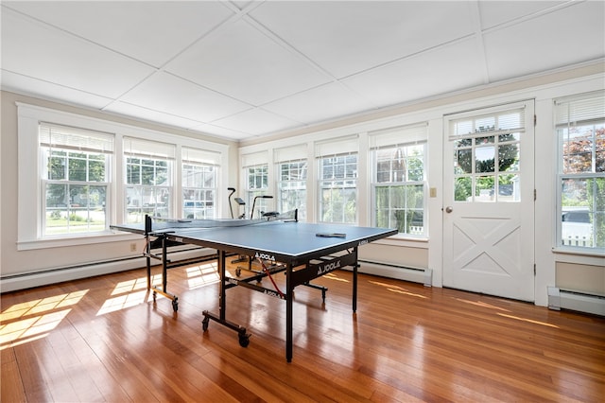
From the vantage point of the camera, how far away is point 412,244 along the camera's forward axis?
12.5 ft

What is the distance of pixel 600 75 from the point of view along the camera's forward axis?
2668 mm

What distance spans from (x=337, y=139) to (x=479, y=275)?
2.92 meters

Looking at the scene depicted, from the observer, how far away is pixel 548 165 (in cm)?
291

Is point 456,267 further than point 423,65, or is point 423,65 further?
point 456,267

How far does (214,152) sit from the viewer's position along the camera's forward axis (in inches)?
224

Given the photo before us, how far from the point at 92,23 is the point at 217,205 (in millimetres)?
4001

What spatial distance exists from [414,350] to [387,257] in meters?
2.04

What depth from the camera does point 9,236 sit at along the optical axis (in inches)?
132

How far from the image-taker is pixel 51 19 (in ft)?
6.76

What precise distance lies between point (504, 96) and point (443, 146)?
0.82 m

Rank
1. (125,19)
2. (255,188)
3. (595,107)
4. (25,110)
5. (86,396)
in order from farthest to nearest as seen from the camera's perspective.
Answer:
1. (255,188)
2. (25,110)
3. (595,107)
4. (125,19)
5. (86,396)

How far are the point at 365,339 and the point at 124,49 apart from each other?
3.40 metres

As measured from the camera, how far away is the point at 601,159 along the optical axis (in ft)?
8.99

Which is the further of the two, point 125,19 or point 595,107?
point 595,107

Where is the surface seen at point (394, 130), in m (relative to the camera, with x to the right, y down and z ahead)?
(1.41, -1.09, 4.03)

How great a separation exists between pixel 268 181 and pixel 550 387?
484 centimetres

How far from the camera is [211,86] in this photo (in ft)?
10.7

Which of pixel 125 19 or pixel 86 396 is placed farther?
pixel 125 19

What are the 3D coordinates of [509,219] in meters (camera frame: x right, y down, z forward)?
(2.50, 0.22, 3.16)

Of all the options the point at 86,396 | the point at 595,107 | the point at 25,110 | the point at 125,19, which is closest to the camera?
the point at 86,396

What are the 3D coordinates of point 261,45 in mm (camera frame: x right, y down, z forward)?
(-378, -1429, 2416)

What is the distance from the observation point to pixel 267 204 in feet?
18.8
